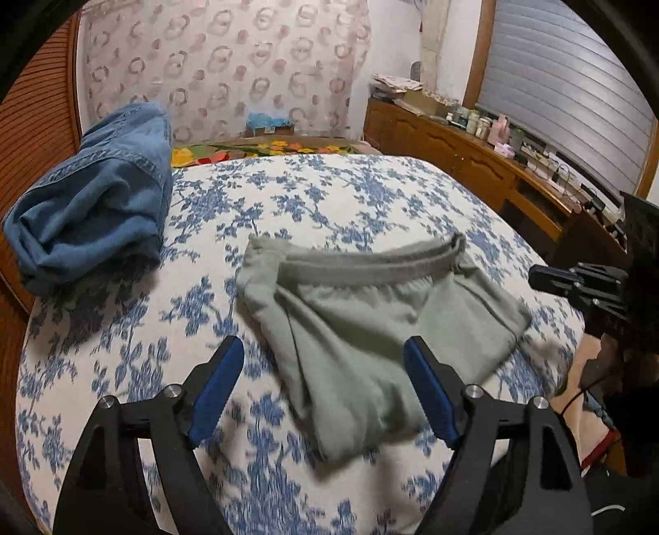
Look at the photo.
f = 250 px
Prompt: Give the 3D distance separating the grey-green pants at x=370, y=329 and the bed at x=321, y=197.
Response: 8 in

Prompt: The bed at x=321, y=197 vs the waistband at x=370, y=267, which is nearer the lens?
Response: the waistband

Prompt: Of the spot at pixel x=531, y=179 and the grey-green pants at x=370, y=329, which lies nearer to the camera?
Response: the grey-green pants at x=370, y=329

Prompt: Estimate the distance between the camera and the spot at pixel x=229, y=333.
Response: 7 in

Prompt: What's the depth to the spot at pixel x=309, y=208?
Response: 11 in

